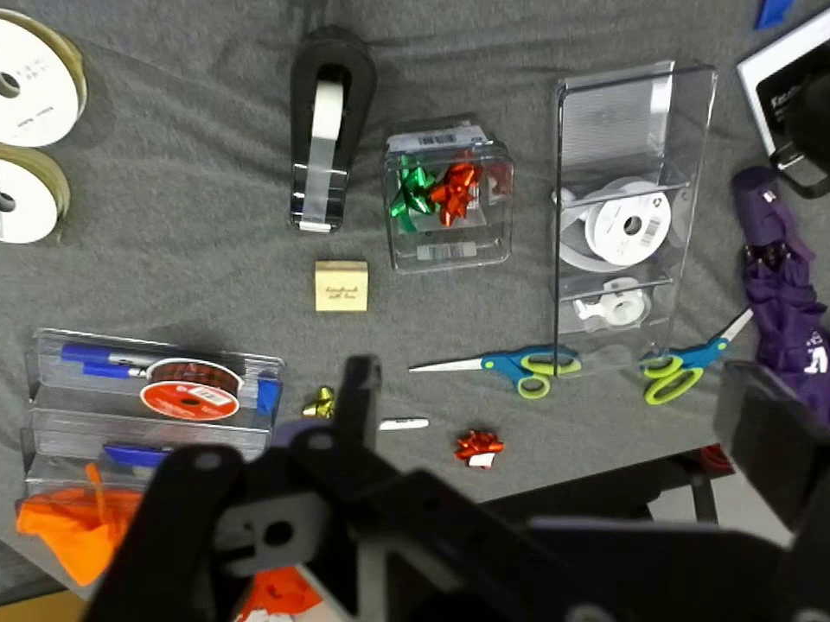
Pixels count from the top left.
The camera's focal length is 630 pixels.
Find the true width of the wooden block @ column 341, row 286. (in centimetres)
Probably around 5.4 cm.

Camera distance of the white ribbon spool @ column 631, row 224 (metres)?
Around 0.630 m.

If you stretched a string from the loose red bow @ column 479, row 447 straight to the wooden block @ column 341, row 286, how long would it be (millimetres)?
Best guess: 324 mm.

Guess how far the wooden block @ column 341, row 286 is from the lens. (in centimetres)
63.9 cm.

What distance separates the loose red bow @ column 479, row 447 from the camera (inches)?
I'd estimate 33.0 in.

